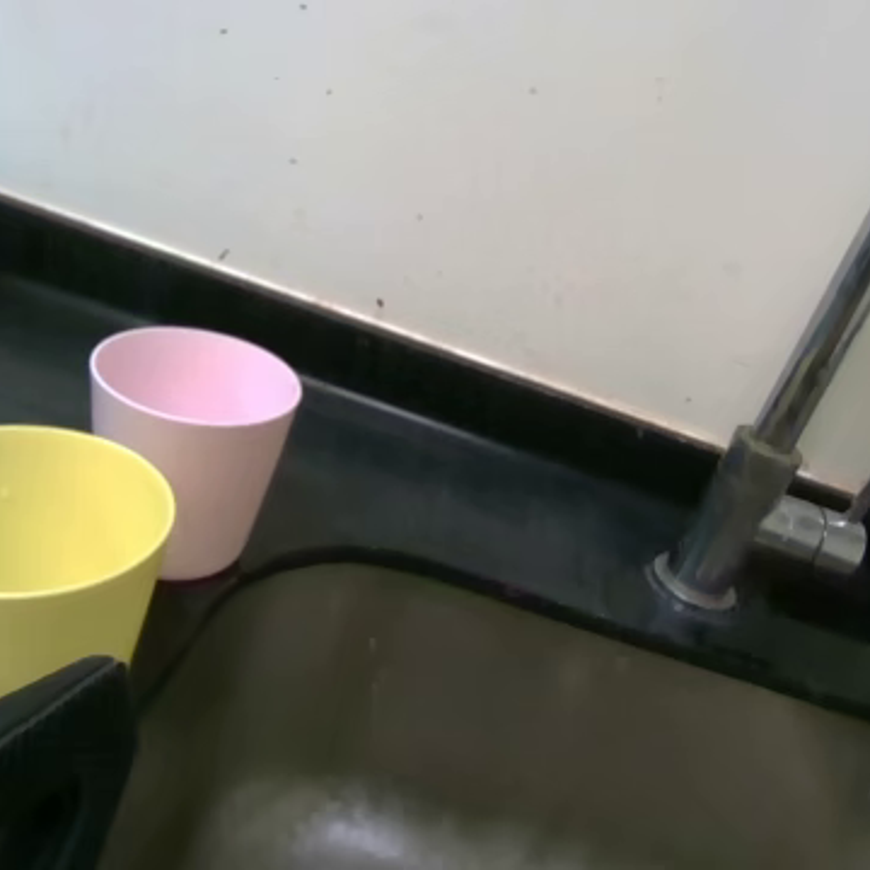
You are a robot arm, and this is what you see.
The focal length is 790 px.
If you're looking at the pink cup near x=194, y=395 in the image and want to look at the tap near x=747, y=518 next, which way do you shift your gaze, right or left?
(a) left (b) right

(b)

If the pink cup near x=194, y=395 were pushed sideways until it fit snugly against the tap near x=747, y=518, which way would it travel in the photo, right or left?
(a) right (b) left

(a)

